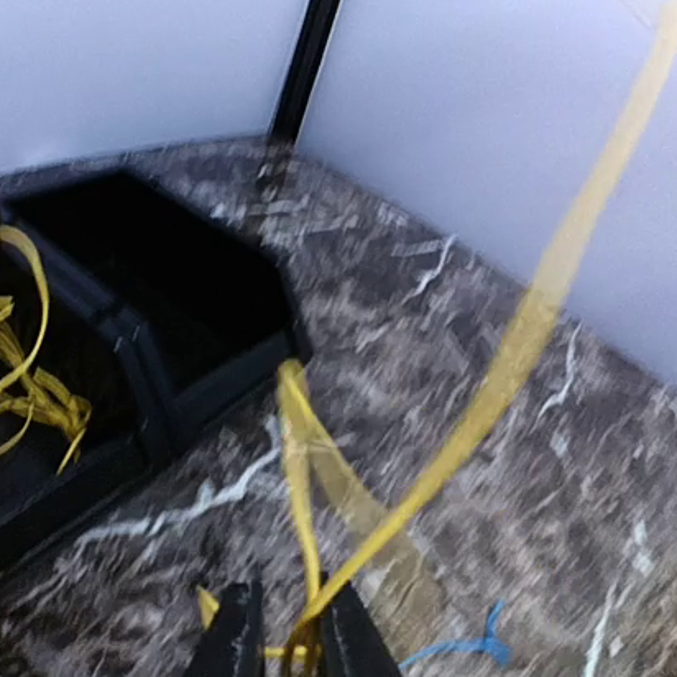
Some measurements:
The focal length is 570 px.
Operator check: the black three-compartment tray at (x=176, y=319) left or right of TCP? For the black three-compartment tray at (x=176, y=319), it's left.
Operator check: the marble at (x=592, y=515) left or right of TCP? For the marble at (x=592, y=515), it's right.
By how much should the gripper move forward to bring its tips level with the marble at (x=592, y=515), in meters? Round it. About 0.18 m, forward only.
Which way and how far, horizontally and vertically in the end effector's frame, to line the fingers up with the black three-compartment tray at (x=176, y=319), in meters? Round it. You'd move 0.07 m to the left and 0.07 m down.
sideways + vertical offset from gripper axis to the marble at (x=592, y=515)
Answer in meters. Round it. To line the gripper up with the marble at (x=592, y=515) in its own frame, it should move 0.21 m to the right and 0.18 m down.
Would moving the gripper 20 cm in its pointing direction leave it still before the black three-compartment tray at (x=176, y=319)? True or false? true
